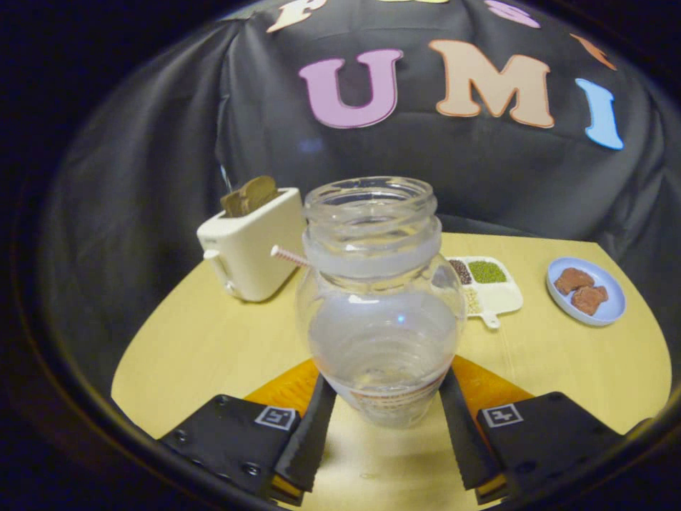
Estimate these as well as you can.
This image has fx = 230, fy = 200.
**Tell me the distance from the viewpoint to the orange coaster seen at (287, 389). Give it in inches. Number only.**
3.8

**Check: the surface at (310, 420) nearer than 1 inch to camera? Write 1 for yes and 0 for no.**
0

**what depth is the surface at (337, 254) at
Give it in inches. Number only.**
2.7

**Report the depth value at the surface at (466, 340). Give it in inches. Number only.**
10.3

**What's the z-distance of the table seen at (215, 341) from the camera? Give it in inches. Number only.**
13.6

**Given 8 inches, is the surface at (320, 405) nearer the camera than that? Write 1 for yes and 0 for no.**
1

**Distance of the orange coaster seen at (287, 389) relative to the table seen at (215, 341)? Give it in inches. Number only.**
13.1

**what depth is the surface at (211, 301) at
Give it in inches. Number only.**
17.3

